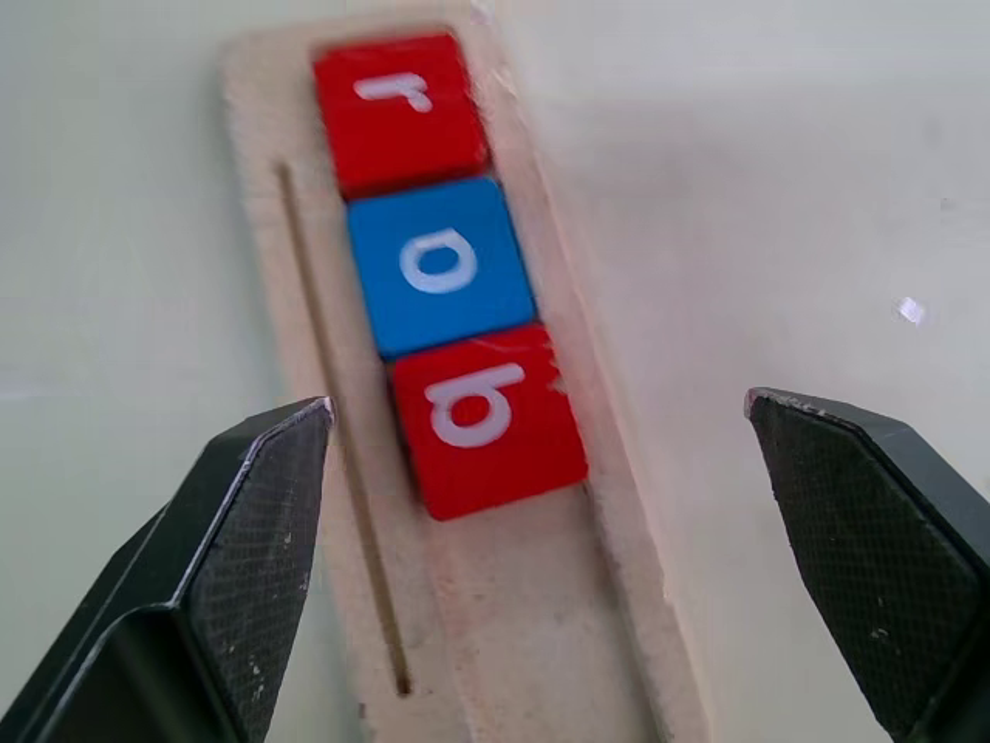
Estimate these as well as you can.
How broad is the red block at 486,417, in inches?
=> about 1.2 in
